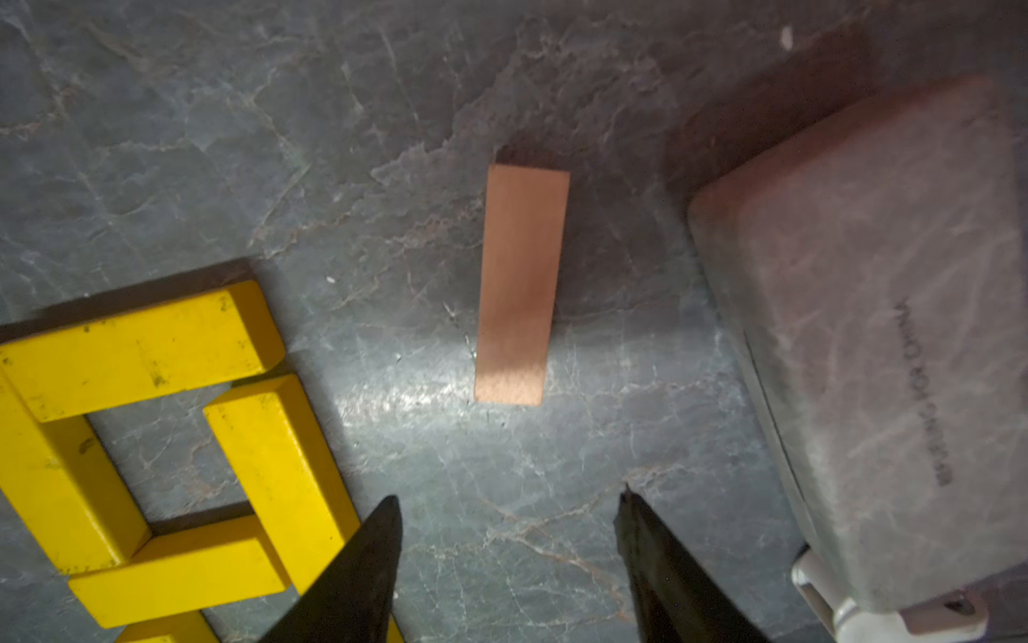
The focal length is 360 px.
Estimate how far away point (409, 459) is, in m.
0.156
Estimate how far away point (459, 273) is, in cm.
13.5
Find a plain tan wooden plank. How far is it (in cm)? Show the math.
Location: (526, 195)
Edge pixels: (503, 402), (530, 168)
Size in pixels = √((530 − 503)² + (402 − 168)²) = 236 px
Actual size ≈ 7.5 cm
Distance from the camera = focal length × actual size ÷ size in pixels = 360 × 7.5 ÷ 236 = 11.4 cm
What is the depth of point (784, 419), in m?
0.118
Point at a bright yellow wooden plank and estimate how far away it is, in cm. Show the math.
Location: (201, 340)
Edge pixels: (131, 312), (152, 397)
Size in pixels = √((152 − 131)² + (397 − 312)²) = 88 px
Actual size ≈ 3.0 cm
Distance from the camera = focal length × actual size ÷ size in pixels = 360 × 3.0 ÷ 88 = 12.3 cm
